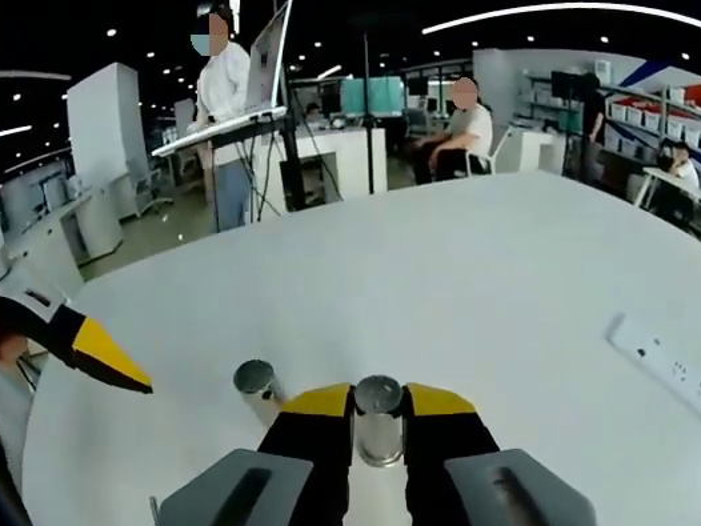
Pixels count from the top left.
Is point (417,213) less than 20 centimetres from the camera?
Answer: no
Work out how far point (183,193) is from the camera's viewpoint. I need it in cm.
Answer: Roughly 400.7 centimetres.
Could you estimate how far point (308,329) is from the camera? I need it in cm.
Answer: Looks like 22.7 centimetres.
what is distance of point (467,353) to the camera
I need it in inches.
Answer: Approximately 7.4 inches.
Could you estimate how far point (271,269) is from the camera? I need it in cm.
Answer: It's roughly 31.3 centimetres from the lens.
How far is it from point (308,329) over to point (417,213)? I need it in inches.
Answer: That's roughly 10.7 inches.
